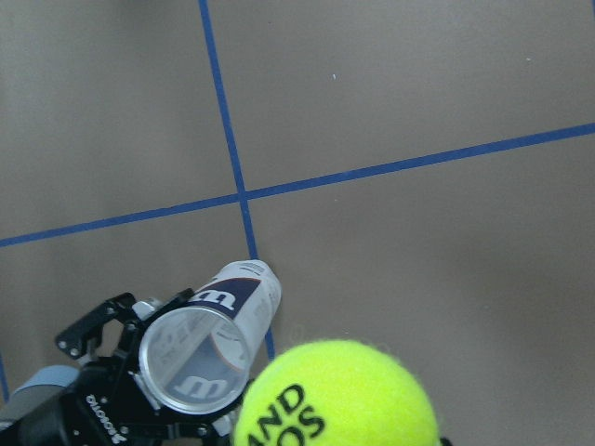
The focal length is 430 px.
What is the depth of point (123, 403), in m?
0.308
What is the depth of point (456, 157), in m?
0.449
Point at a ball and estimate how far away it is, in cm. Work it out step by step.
Location: (337, 392)
Edges: (246, 393), (424, 393)
Size in the image = 424 − 246 = 178 px
Physical size ≈ 4.7 cm
Distance from the camera = focal length × physical size ÷ size in the image = 430 × 4.7 ÷ 178 = 11.4 cm
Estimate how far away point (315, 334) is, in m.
0.496
